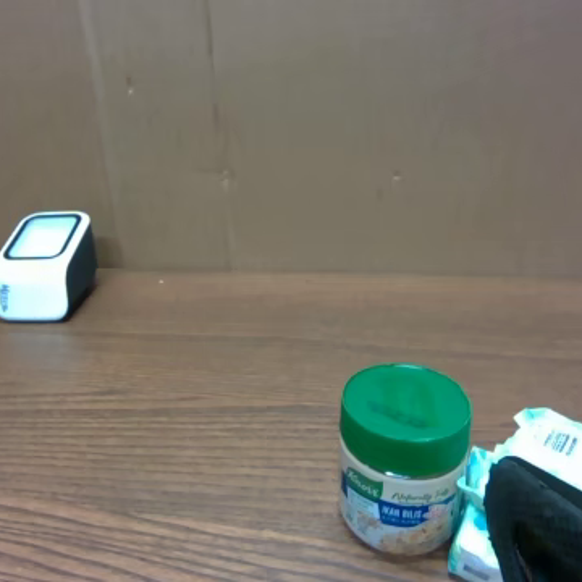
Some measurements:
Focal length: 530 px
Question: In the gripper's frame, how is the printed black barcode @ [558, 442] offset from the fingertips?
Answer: Right by 16.3 cm, then down by 11.0 cm, then forward by 13.8 cm.

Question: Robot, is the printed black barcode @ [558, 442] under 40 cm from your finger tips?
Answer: Yes.

